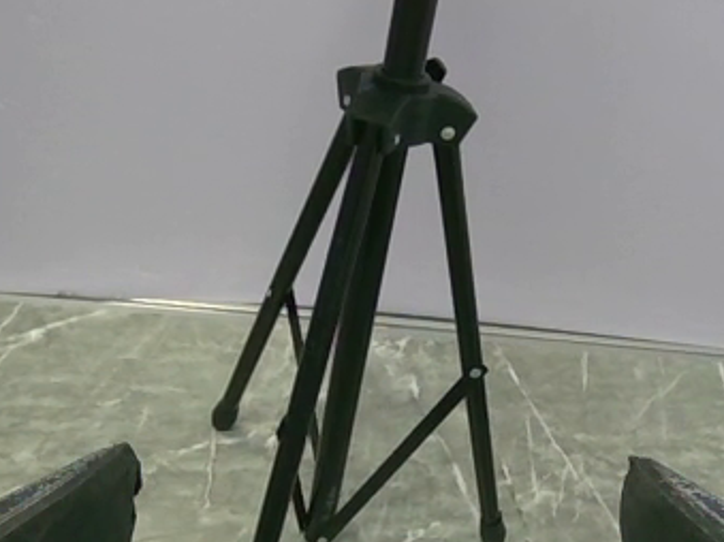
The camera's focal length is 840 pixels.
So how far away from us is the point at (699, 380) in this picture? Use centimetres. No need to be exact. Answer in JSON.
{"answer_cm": 79}
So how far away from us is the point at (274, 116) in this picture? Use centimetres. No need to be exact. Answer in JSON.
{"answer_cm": 69}
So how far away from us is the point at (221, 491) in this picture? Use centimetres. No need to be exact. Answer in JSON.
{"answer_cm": 57}
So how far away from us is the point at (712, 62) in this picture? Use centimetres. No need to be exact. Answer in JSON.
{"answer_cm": 69}
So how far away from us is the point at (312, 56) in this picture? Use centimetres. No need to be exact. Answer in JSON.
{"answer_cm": 66}
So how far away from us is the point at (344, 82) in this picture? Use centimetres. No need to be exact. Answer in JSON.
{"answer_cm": 41}
